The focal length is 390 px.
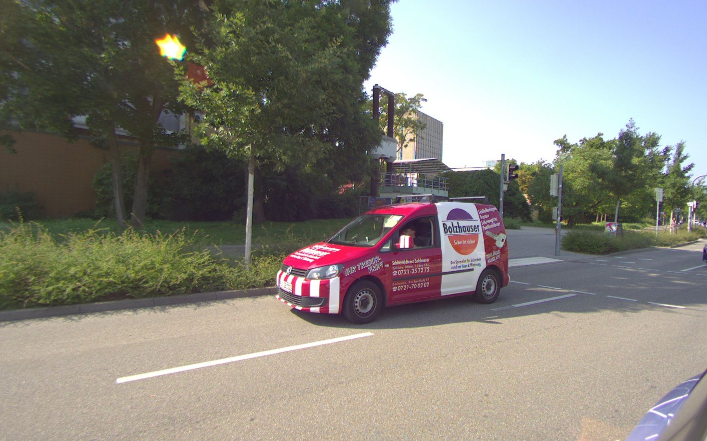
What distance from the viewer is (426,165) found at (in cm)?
7490

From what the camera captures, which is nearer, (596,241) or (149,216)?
(596,241)

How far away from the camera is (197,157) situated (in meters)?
24.7

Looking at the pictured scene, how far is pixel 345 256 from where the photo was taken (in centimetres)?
556

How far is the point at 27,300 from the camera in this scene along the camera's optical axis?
578cm

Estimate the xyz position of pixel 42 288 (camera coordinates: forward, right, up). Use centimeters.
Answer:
(563, -453, -95)

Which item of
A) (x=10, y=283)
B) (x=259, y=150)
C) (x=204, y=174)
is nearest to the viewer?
(x=10, y=283)

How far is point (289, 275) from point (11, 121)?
592 inches

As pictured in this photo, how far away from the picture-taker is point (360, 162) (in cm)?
1755

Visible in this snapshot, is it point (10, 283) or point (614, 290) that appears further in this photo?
point (614, 290)

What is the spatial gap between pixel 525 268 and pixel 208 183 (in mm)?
20488

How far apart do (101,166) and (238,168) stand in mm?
7502

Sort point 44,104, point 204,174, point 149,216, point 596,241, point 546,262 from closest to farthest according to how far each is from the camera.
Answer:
point 44,104, point 546,262, point 596,241, point 149,216, point 204,174

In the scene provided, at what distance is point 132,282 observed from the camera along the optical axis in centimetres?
643

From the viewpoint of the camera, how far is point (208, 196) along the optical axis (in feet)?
83.0

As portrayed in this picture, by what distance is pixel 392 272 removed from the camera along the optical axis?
5.76 meters

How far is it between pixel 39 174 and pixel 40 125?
11.4 meters

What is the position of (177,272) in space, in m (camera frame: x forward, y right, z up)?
(6.71, -3.03, -0.86)

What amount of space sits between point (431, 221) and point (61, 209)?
888 inches

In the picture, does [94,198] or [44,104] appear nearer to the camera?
[44,104]

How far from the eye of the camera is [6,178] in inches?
764

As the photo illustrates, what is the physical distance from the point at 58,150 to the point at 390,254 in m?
23.0

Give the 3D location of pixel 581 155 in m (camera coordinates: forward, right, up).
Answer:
(36.66, 21.32, 5.88)
